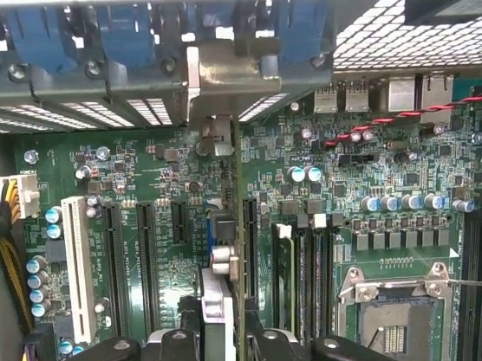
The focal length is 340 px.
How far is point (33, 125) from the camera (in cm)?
16.2
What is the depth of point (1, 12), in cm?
8.4
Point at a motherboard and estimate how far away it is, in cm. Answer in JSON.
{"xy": [354, 222], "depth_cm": 21.3}
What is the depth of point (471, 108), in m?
0.21
